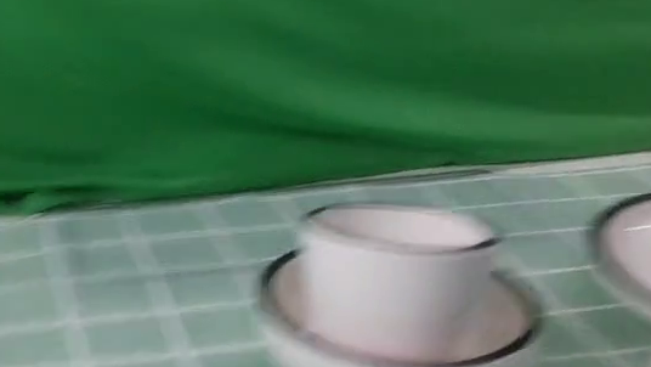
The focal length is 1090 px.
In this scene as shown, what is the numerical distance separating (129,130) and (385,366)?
0.29m

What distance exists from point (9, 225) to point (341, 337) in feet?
0.85

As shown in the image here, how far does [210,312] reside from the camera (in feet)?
1.75

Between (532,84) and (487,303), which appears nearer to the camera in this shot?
(487,303)

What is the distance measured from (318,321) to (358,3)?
282mm

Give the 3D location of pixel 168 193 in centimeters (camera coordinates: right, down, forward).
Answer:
(-9.4, 0.6, 65.2)

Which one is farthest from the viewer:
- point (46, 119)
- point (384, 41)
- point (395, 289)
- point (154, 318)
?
point (384, 41)

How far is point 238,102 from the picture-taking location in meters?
0.66

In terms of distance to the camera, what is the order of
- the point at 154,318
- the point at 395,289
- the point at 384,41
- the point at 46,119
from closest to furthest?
the point at 395,289 < the point at 154,318 < the point at 46,119 < the point at 384,41

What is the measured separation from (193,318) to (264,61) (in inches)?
7.60

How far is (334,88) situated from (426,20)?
0.07 m

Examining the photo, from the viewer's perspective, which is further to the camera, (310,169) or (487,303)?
(310,169)

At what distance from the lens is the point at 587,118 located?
2.456 ft

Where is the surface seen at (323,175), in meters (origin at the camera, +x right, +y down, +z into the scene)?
(-0.001, -0.005, 0.690)

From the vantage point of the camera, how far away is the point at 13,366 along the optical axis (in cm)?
47.8

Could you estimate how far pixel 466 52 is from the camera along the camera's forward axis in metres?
0.70

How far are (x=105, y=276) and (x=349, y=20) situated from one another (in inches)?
8.80

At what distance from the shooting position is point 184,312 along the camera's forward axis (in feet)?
1.74

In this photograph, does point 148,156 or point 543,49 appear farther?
point 543,49

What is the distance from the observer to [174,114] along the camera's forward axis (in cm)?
65.4

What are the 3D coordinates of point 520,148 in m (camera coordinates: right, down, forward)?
(0.123, -0.022, 0.731)

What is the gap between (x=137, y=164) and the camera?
65.6 centimetres

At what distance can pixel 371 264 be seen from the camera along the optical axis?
0.41m
